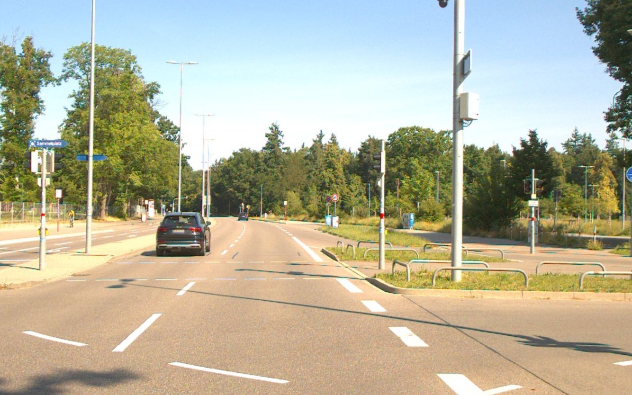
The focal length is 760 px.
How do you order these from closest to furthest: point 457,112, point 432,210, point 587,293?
point 587,293 < point 457,112 < point 432,210

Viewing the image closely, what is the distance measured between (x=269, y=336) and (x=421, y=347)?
6.35 ft

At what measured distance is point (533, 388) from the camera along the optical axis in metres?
6.73

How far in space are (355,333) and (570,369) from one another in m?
2.92

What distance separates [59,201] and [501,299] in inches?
1888

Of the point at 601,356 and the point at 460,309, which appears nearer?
the point at 601,356

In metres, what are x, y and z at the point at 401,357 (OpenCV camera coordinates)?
(0.91, 1.64, 8.23)

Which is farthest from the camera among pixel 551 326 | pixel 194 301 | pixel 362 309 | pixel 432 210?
pixel 432 210

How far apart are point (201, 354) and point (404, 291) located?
7047 millimetres

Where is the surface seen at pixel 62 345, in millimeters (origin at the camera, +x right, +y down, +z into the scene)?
(-2935, 1631, 8718)

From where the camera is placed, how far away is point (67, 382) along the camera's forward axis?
6757mm

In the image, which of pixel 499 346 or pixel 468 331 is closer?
pixel 499 346

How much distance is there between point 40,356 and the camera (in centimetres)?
802

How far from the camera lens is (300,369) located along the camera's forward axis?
7.46m

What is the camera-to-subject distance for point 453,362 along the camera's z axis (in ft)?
25.5

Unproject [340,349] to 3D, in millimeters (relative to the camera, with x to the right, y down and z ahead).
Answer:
(274, 1611, 8494)

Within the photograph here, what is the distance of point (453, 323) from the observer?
34.6 ft

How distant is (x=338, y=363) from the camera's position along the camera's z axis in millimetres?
7866

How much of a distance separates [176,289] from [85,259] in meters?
10.5

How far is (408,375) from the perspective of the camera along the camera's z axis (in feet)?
23.7

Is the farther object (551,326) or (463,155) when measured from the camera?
(463,155)

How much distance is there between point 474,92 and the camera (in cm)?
1622

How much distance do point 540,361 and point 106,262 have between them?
61.8ft
